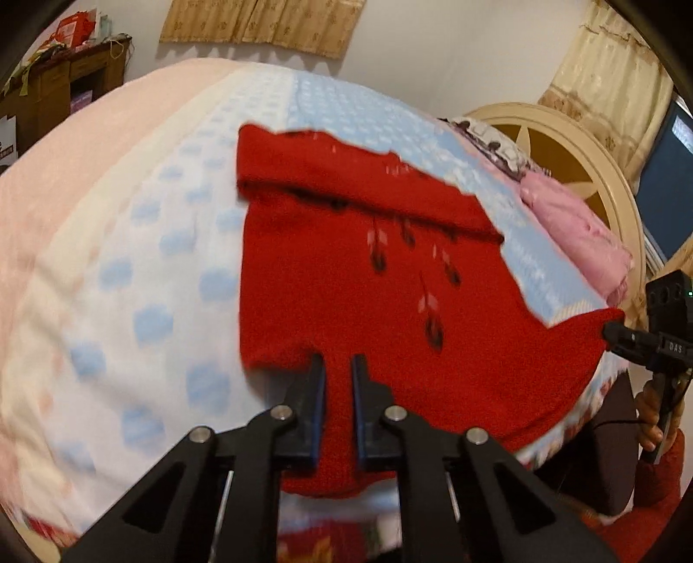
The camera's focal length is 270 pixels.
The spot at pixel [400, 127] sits 67.0 centimetres from the camera.
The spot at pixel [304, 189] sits 25.6 centimetres from the camera.
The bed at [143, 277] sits 16.1 centimetres from the camera.
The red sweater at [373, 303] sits 21.6 centimetres from the camera.
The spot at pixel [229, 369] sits 16.0 centimetres from the camera.
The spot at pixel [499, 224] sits 47.1 centimetres from the camera.
